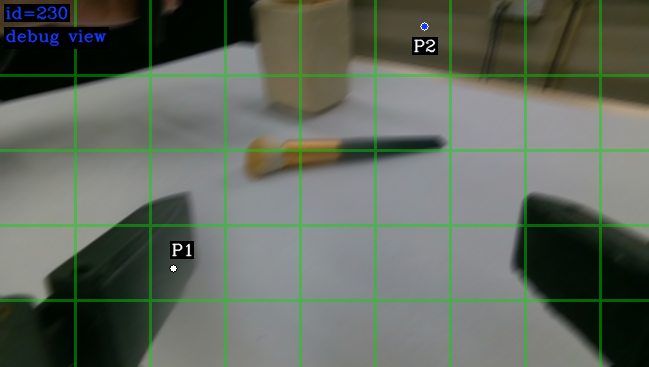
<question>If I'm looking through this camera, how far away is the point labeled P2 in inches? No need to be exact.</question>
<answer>56</answer>
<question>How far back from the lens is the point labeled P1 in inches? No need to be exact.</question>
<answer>3</answer>
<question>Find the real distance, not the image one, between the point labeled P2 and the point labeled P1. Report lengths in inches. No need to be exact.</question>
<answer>62</answer>
